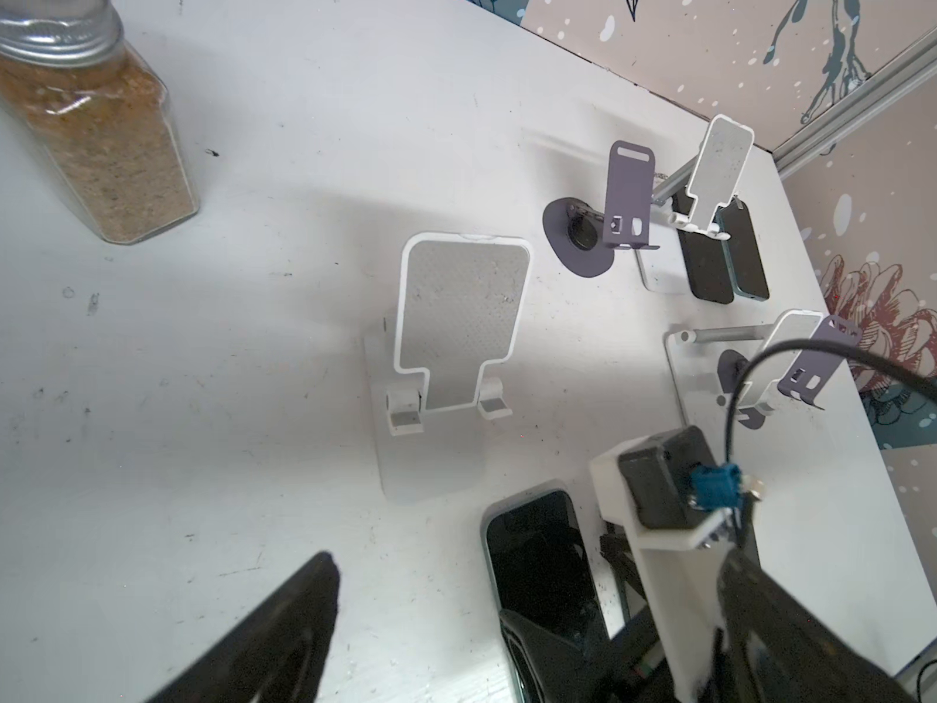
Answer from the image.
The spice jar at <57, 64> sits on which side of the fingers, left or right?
Left
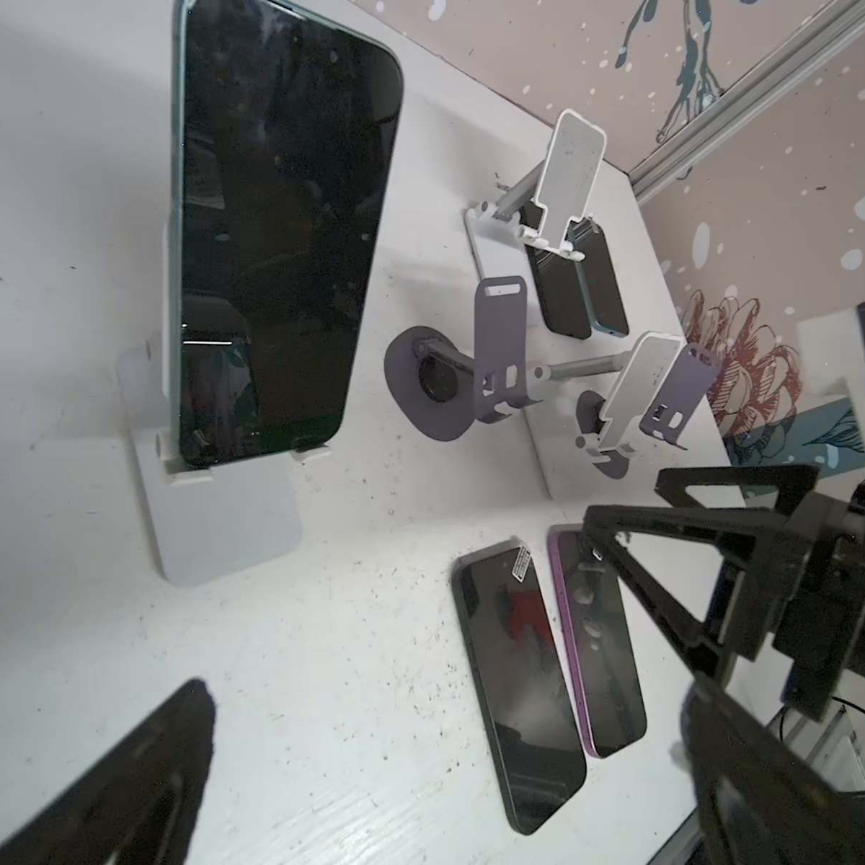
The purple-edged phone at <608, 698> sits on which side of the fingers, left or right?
Right
